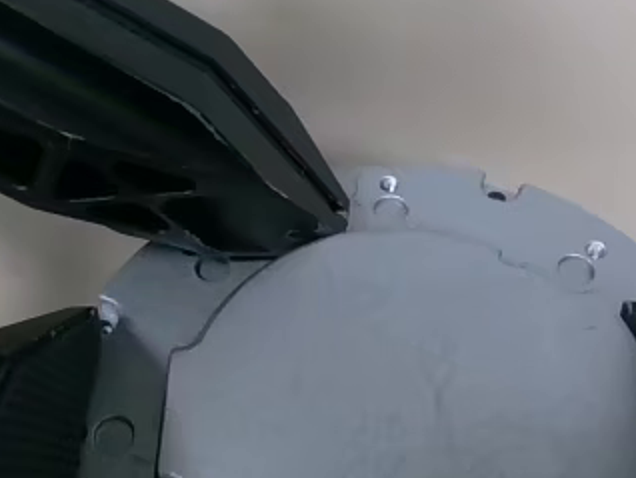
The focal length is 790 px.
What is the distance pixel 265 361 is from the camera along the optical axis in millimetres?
92

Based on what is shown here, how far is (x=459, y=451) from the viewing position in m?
0.086

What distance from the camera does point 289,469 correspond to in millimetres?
85

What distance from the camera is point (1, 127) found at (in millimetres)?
87

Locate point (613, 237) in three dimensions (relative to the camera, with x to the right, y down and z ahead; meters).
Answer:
(0.040, 0.000, 0.110)

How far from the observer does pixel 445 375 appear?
92 mm

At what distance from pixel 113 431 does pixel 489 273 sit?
0.160 ft

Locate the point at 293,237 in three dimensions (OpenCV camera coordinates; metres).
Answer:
(-0.003, 0.000, 0.100)

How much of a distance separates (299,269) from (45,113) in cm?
3.5

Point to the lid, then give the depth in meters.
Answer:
(419,449), 0.087 meters

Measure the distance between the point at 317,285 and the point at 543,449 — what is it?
3.2 cm

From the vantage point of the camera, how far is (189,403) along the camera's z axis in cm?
8.9

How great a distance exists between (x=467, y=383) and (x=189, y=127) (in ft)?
0.142

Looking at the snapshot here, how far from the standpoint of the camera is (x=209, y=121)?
0.092 meters

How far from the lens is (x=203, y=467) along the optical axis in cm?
8.5
